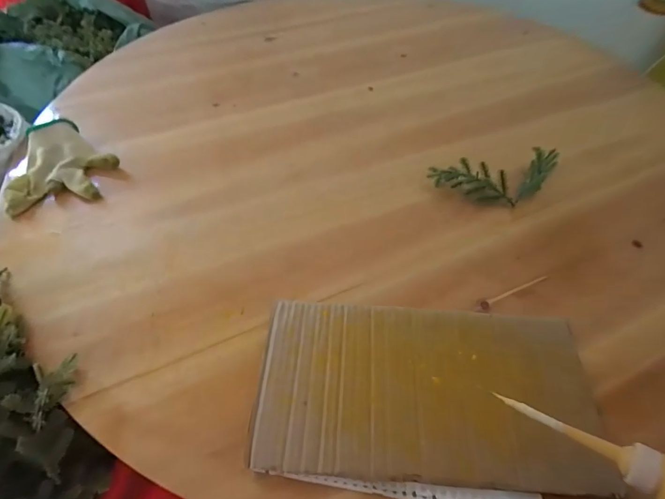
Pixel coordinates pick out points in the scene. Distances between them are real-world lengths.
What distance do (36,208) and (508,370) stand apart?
0.626 m

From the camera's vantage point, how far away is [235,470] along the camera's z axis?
313 mm

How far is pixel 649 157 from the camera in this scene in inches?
22.80

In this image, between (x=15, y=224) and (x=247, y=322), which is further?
(x=15, y=224)

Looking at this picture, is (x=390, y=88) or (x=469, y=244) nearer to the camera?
(x=469, y=244)

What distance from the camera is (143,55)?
75.3cm

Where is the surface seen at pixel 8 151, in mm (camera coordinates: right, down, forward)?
(-499, -151, 560)

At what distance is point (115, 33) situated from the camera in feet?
3.312

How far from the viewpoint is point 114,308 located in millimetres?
413

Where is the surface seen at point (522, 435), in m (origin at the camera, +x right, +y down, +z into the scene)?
(0.173, 0.170, 0.331)

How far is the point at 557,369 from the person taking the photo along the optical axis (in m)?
0.364

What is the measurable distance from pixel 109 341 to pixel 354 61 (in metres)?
0.676

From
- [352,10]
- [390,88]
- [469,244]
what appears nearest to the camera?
[469,244]

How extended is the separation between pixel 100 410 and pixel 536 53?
0.945 metres

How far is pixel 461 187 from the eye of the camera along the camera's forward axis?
52.7 cm

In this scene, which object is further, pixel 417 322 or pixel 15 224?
pixel 15 224

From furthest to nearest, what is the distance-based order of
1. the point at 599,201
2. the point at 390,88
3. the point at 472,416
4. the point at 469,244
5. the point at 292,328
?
1. the point at 390,88
2. the point at 599,201
3. the point at 469,244
4. the point at 292,328
5. the point at 472,416

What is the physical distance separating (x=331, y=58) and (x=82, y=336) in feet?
2.228

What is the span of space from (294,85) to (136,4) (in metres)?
1.104

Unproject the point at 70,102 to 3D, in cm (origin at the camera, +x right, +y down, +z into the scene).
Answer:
(-45.1, -25.4, 62.8)

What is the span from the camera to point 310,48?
0.795 m

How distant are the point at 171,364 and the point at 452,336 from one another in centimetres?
29.7

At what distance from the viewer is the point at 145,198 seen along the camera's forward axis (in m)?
0.515
